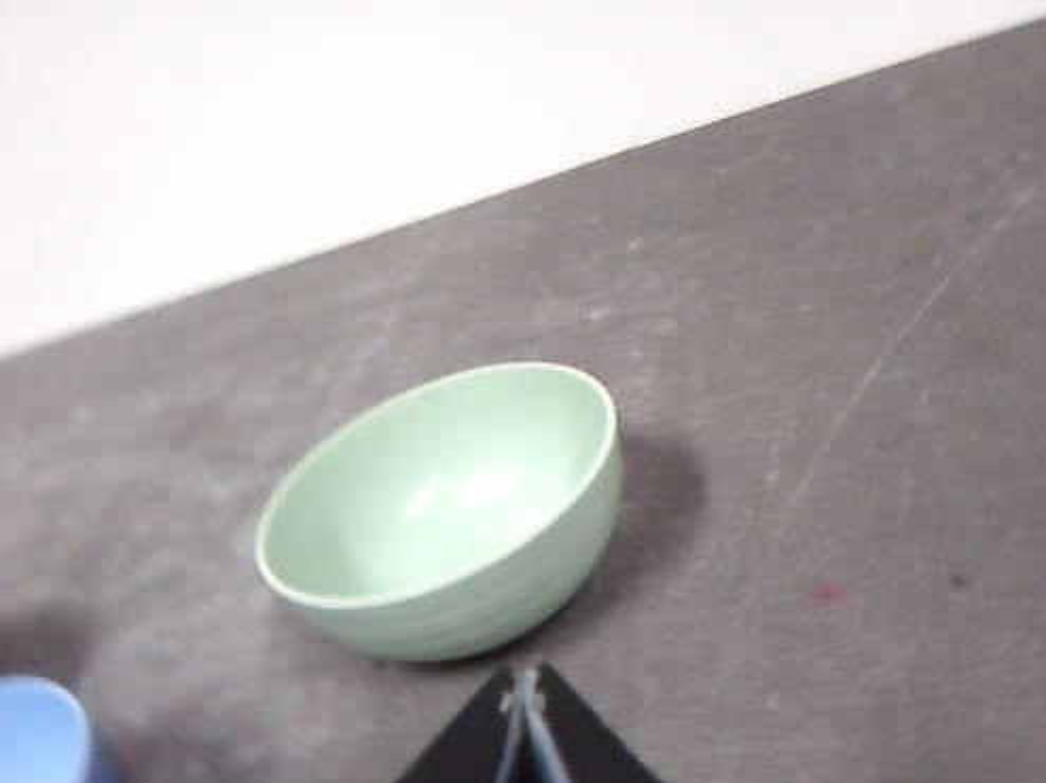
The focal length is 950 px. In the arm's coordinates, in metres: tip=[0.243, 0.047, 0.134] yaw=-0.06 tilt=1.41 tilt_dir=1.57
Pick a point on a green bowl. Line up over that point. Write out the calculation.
Green bowl: pixel (445, 511)
Going straight down, the gripper lands: below the image
Gap right in the image ≈ -0.067 m
Gap up in the image ≈ 0.231 m
Image right, in the arm's axes = (cos(yaw), sin(yaw)) = (cos(-0.06), sin(-0.06)) = (0.998, -0.060)
Image up, in the arm's axes = (-sin(yaw), cos(yaw)) = (0.060, 0.998)
Move = gap right × image right + gap up × image up = -0.067 × (0.998, -0.060) + 0.231 × (0.060, 0.998) = (-0.053, 0.235) m
New position = tip + move = (0.243, 0.047) + (-0.053, 0.235) = (0.190, 0.282) m
Length of the move = √((-0.053)² + 0.235²) = 0.241 m
Lined up already (within 0.02 m)? 0.241 ≥ 0.02, so no
